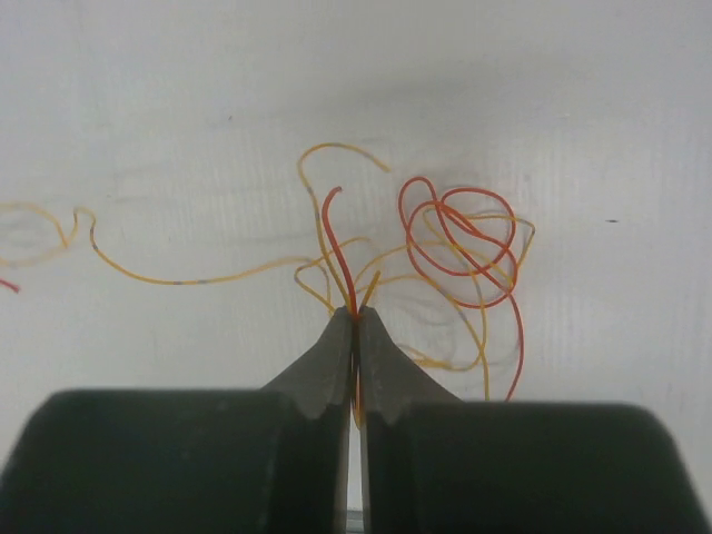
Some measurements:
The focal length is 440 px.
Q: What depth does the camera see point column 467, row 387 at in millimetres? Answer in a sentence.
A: Point column 467, row 387 sits 257 mm from the camera.
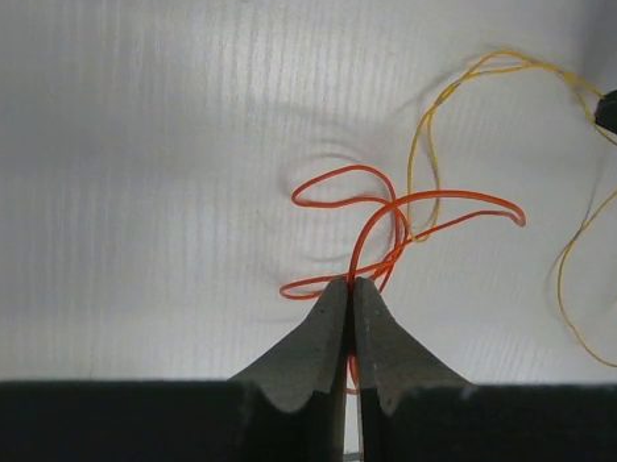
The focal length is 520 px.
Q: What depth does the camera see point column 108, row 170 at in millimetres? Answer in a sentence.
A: Point column 108, row 170 sits 196 mm from the camera.
